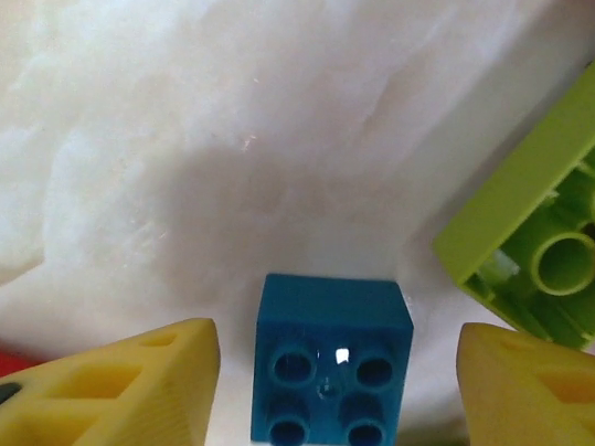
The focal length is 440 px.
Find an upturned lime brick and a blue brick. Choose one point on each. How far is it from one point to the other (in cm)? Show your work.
Upturned lime brick: at (574, 215), depth ~ 8.2 cm
Blue brick: at (332, 348), depth ~ 8.7 cm
Gap across the image ~ 5.3 cm
Depth gap = 8.7 - 8.2 = 0.5 cm
Distance = sqrt(gap across the image**2 + depth gap**2) = sqrt(5.3**2 + 0.5**2) = 5.3 cm
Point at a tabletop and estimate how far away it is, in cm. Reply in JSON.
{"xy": [266, 82], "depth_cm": 9.1}
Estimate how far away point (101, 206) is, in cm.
9.7
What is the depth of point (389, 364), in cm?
8.8
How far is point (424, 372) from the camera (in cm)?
11.3
